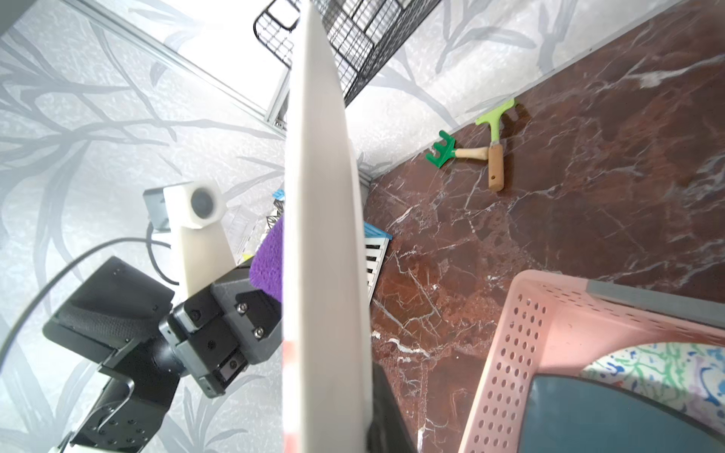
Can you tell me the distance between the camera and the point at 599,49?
0.390m

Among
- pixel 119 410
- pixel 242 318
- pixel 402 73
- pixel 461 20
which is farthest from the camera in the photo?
pixel 402 73

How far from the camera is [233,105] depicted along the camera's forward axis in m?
0.778

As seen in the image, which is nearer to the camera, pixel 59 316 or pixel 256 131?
pixel 59 316

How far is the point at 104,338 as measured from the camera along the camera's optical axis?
210 millimetres

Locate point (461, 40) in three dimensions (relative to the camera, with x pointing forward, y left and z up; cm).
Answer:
(47.7, -20.1, 32.7)

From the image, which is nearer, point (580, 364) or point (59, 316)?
point (59, 316)

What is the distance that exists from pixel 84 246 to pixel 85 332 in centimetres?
54.6

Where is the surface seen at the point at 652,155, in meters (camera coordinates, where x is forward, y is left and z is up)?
(0.292, -0.342, 0.078)

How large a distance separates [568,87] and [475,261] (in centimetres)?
30.1

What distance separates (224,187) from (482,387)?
2.440ft

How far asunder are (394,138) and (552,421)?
656 millimetres

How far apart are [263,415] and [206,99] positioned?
85.5 cm

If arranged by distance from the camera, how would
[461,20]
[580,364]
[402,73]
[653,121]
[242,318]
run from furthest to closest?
[402,73]
[461,20]
[653,121]
[580,364]
[242,318]

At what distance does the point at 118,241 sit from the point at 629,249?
0.926m

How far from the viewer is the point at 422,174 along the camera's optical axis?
666mm

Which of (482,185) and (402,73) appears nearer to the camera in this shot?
(482,185)

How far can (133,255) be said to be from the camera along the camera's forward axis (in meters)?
0.619

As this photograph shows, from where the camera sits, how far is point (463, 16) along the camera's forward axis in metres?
0.443

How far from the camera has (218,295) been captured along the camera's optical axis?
0.183m

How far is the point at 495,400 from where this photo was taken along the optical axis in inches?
11.18

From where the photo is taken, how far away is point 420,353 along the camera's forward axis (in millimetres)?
459

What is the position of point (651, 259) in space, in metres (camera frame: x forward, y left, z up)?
(0.262, -0.306, -0.030)
